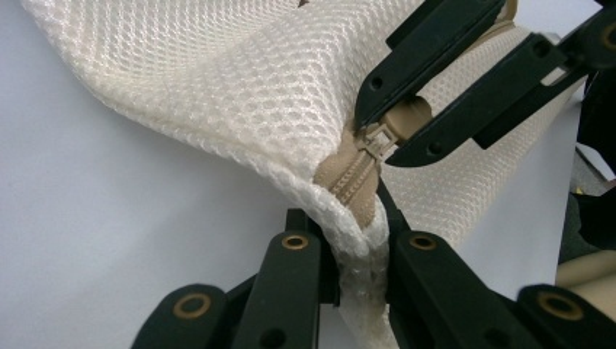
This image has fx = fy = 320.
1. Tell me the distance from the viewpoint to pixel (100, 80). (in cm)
9 cm.
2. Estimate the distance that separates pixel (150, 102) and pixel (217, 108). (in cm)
2 cm.
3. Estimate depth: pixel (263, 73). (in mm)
86 mm.
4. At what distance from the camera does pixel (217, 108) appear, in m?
0.08 m.
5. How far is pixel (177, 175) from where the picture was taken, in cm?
12 cm.
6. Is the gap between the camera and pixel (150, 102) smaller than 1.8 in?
No.
